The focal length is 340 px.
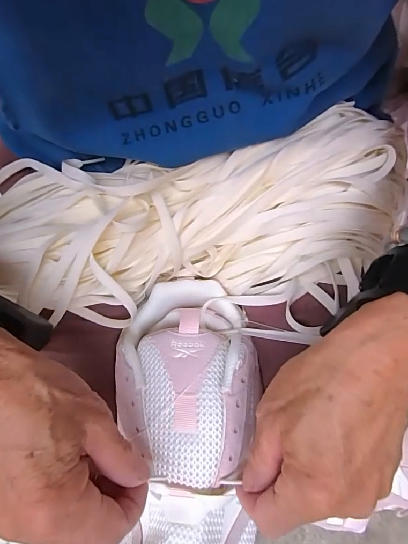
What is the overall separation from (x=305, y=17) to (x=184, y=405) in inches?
9.80

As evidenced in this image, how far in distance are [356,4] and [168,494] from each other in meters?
0.315

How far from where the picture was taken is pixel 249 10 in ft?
0.633

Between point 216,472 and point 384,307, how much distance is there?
146 mm

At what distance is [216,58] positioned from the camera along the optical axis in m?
0.230

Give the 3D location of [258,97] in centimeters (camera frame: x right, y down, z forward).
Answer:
(3.8, -12.5, 25.4)

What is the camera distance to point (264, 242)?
271 millimetres

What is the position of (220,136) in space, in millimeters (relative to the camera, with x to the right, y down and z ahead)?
(12, -102, 265)

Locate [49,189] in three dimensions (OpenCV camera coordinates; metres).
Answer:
(-0.125, -0.066, 0.273)

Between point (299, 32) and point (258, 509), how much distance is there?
0.909 feet

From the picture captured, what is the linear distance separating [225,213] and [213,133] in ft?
0.199

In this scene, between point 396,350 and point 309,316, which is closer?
point 396,350

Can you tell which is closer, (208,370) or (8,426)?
(8,426)

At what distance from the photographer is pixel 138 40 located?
0.677 ft

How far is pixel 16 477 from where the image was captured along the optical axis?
0.144m

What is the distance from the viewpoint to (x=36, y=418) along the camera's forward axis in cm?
15.4

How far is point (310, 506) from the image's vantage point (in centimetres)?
15.9

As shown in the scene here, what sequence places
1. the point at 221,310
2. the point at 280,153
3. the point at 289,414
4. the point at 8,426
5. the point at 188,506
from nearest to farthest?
the point at 8,426 < the point at 289,414 < the point at 188,506 < the point at 280,153 < the point at 221,310

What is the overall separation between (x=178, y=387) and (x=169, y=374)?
11 millimetres

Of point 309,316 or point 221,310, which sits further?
point 221,310

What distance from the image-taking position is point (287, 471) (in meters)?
0.171

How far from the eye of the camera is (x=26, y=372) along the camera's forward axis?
160 millimetres

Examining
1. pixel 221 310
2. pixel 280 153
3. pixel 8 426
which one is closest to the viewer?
pixel 8 426
